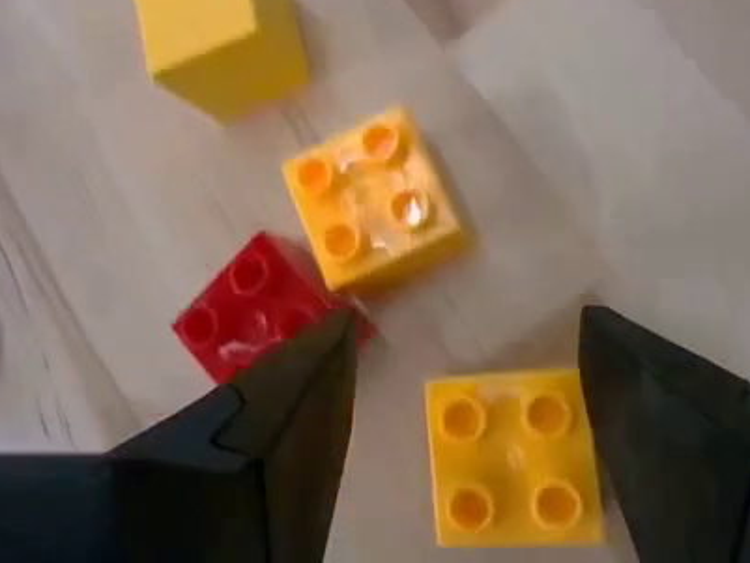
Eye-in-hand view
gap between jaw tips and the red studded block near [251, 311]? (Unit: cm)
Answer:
5.2cm
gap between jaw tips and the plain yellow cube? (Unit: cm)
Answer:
9.3cm
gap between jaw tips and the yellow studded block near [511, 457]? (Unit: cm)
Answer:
2.6cm
